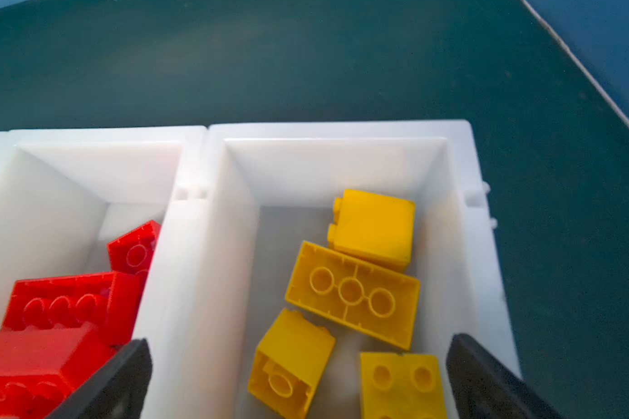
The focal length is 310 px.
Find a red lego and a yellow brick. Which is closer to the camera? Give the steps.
Red lego: pixel (12, 373), depth ≈ 11.9 cm
Yellow brick: pixel (339, 286), depth ≈ 15.9 cm
Compare the depths: 11.9 < 15.9
Closer to the camera: red lego
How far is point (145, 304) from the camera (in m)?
0.119
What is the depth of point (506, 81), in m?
0.232
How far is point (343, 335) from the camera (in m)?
0.172
